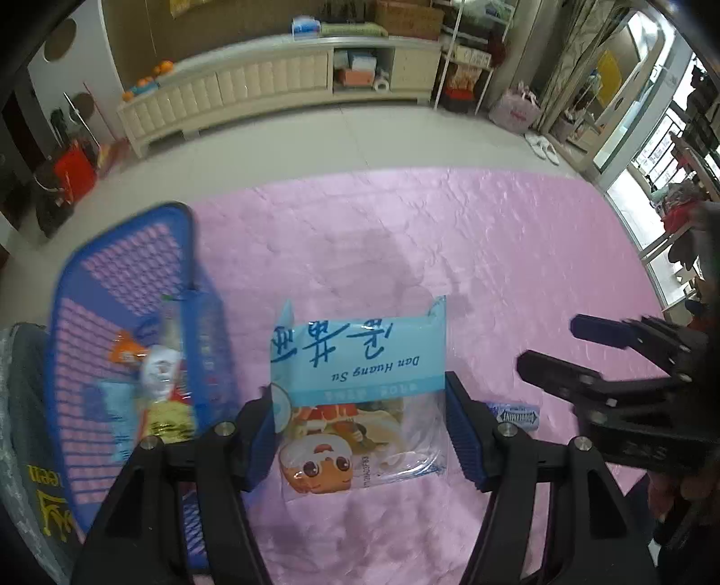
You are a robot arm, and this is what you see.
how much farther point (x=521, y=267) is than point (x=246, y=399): 0.087 metres
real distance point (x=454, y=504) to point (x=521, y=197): 0.420 metres
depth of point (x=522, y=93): 1.071 metres
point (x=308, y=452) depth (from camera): 0.090 metres
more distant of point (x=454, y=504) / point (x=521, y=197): point (x=521, y=197)
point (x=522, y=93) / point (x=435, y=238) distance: 1.628 metres
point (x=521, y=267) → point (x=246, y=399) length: 0.338 metres
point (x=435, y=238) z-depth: 0.307 metres
